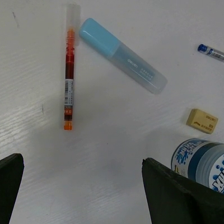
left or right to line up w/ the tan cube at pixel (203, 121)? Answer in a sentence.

In this image, the tan cube at pixel (203, 121) sits on the gripper's right.

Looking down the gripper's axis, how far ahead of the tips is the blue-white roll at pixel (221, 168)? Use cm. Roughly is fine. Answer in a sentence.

To be level with the blue-white roll at pixel (221, 168), the gripper must still advance 3 cm.

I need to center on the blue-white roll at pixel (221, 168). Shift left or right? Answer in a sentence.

To bring the tool in line with the blue-white roll at pixel (221, 168), nudge it right.

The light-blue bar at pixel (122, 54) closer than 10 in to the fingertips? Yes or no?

Yes.

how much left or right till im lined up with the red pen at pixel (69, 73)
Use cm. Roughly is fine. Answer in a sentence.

To line the gripper up with the red pen at pixel (69, 73), it needs to move 2 cm left.

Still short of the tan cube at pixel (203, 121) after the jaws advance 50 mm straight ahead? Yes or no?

Yes.

